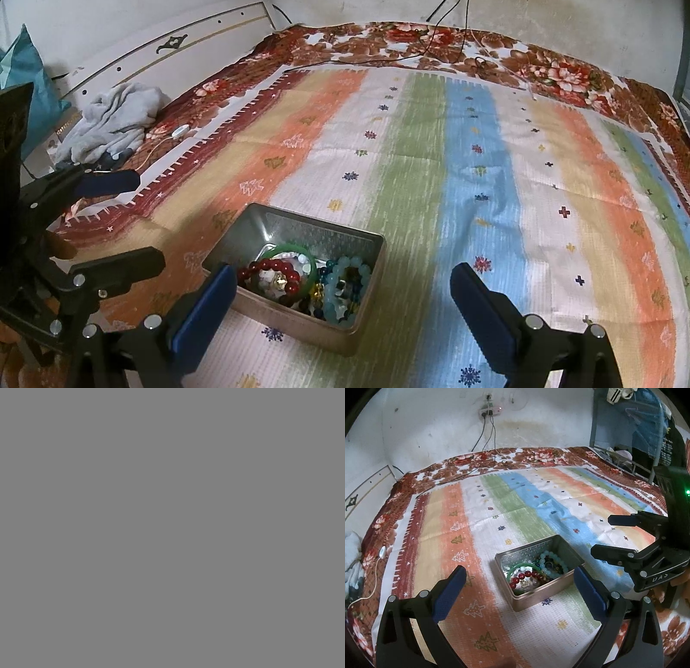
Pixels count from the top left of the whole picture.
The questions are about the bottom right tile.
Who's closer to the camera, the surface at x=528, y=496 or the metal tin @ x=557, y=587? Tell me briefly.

the metal tin @ x=557, y=587

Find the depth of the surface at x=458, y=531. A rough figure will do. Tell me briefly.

Maybe 0.37 m.

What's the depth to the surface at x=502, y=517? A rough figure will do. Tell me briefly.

Its depth is about 0.42 m.

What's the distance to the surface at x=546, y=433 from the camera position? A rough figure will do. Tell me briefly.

Close to 1.01 m.

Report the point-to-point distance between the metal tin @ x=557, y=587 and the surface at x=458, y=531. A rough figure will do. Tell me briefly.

It comes to 0.31 m.

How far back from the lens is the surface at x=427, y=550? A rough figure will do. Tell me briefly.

The surface at x=427, y=550 sits about 0.31 m away.

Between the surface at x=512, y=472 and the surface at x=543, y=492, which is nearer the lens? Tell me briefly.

The surface at x=543, y=492, by the look of it.

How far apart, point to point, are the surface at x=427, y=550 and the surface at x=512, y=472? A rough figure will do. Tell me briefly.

They're about 0.64 m apart.

